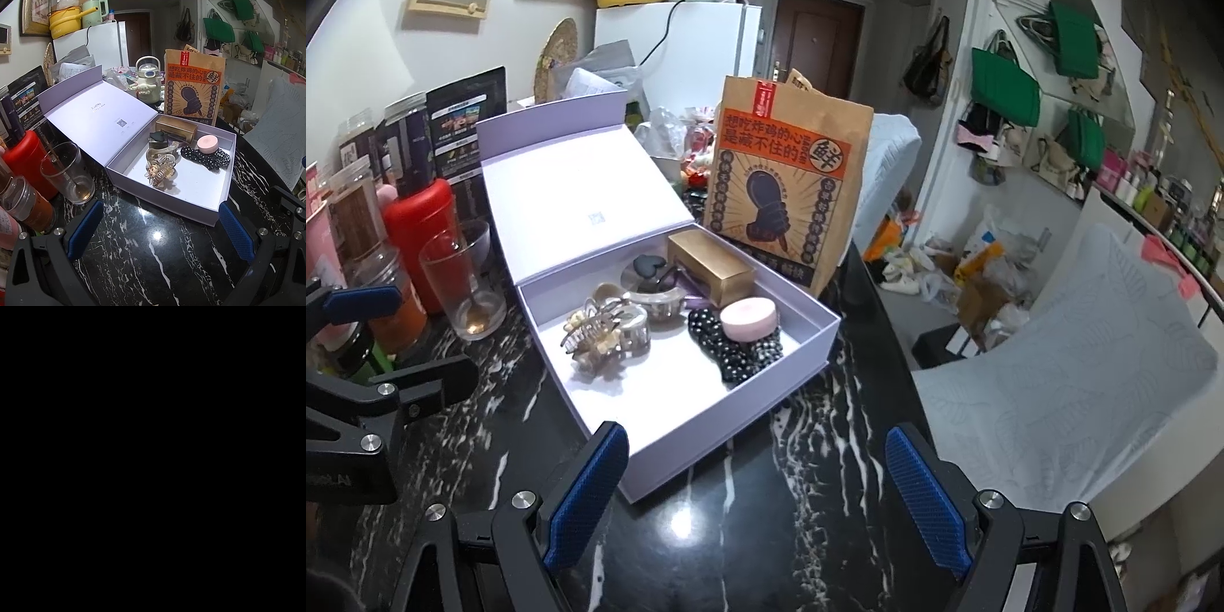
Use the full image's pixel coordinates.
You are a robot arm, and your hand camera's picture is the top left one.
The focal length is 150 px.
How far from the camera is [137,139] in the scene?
313 millimetres

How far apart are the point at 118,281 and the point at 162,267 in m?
0.07

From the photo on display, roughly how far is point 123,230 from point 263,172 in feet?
1.09

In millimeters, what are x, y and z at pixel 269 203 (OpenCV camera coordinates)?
(242, 103, 214)

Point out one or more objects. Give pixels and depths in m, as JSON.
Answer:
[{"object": "open lilac cardboard box", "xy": [174, 208], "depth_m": 0.219}]

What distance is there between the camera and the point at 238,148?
0.34 m

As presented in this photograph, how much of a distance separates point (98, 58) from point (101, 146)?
792mm

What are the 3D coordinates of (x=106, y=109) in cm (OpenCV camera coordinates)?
(-11.0, -10.3, 31.8)

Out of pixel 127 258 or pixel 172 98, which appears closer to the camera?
pixel 127 258

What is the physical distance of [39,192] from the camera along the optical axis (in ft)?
0.73

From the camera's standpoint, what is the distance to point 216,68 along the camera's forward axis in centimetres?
26.6

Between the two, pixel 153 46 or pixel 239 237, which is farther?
pixel 153 46

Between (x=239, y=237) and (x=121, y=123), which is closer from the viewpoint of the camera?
(x=239, y=237)

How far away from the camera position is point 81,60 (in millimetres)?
426

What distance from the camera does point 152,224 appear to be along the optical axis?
8.66 inches

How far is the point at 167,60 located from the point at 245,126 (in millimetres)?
1399

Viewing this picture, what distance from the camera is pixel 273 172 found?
271 millimetres

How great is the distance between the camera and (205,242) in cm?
18.7
